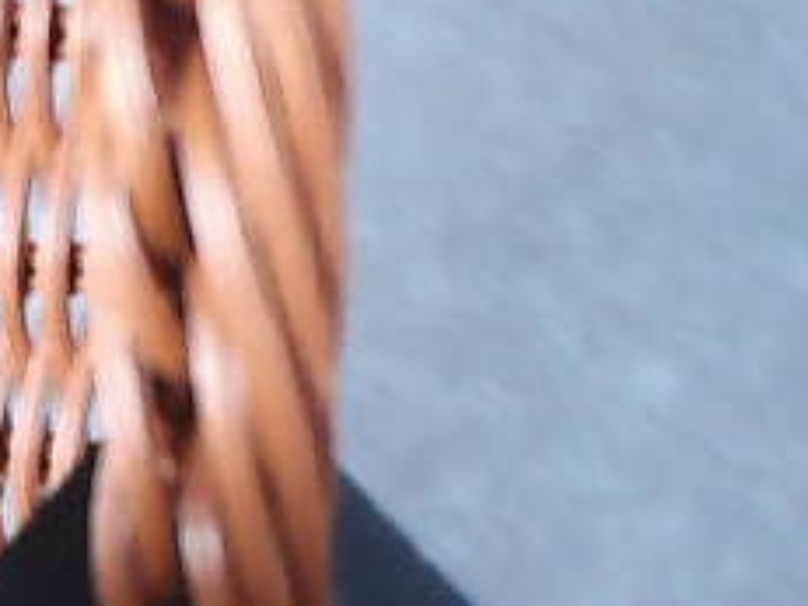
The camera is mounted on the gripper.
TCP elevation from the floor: 10.5 inches.
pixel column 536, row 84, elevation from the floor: 0.0 inches.
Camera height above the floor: 15.8 inches.
